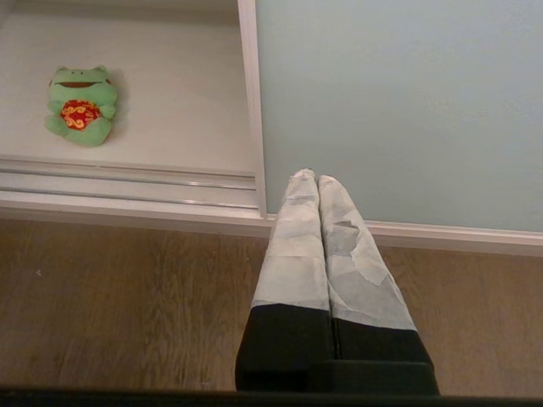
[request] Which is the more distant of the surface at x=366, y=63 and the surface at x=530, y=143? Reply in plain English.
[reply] The surface at x=530, y=143 is farther.
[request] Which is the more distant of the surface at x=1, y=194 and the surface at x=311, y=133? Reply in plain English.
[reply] The surface at x=1, y=194 is farther.
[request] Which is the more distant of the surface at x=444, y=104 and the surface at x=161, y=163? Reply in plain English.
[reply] The surface at x=161, y=163 is farther.
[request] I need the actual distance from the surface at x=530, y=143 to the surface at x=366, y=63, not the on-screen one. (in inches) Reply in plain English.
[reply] My estimate is 10.2 inches.
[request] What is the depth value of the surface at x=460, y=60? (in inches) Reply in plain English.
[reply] The surface at x=460, y=60 sits about 13.5 inches away.
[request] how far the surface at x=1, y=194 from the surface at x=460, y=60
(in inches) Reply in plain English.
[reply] ~31.6 inches
